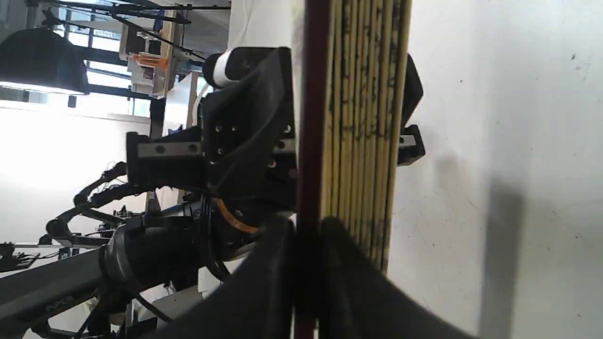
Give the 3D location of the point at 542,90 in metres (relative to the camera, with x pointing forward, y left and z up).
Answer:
(0.204, -0.112, 0.026)

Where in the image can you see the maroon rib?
[308,117]

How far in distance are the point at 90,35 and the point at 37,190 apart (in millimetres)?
1599

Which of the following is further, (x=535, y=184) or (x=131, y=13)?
(x=131, y=13)

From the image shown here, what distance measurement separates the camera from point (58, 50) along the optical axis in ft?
11.28

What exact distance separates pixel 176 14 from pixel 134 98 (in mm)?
1965

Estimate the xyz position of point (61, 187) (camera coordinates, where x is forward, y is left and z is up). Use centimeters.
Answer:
(395.1, 224.6, -39.1)

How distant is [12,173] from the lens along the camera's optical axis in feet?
12.62

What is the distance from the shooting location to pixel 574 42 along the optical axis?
0.625 ft

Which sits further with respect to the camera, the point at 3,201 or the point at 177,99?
the point at 3,201

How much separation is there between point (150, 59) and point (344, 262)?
334.1cm

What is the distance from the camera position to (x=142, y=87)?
3.37m

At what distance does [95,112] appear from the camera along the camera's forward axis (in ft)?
14.20

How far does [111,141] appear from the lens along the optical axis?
4221 millimetres

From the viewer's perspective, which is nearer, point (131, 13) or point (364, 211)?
point (364, 211)

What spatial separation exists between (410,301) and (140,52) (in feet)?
11.27

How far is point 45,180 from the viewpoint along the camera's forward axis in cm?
392.1

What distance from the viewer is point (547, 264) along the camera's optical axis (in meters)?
0.20
